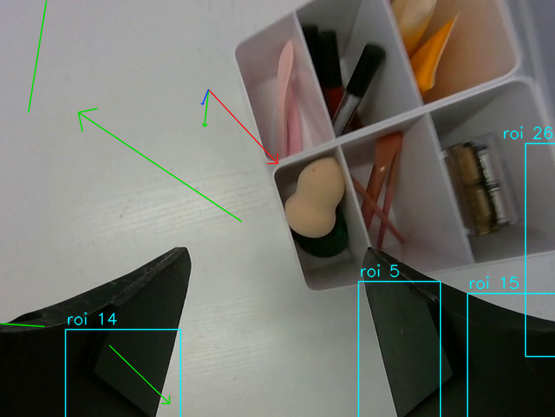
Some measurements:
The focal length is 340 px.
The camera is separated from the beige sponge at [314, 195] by 9.0 inches.
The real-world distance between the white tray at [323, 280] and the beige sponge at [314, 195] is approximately 2.8 inches.
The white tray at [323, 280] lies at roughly 10.2 inches from the camera.
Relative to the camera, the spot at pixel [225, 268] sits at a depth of 12.2 inches.
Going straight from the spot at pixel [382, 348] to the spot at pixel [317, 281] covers 5.4 inches.
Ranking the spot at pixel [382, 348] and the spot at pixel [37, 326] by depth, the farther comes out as the spot at pixel [382, 348].
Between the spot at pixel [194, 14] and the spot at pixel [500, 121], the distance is 10.7 inches.
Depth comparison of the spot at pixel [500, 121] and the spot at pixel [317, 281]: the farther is the spot at pixel [317, 281].
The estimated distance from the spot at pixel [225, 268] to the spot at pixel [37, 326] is 9.8 inches.
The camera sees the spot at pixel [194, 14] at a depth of 12.5 inches.
